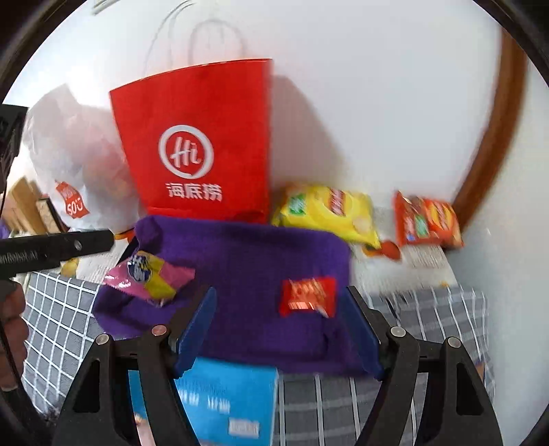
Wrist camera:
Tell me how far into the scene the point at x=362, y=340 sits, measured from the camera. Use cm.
I'd say 7.3 centimetres.
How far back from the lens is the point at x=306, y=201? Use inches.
14.0 inches, roughly.
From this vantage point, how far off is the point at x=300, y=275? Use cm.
30.2 centimetres.
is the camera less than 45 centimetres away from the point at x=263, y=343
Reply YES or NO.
YES.
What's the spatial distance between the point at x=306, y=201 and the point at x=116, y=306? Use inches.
13.7 inches
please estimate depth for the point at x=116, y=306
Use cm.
Close to 22.6 centimetres.
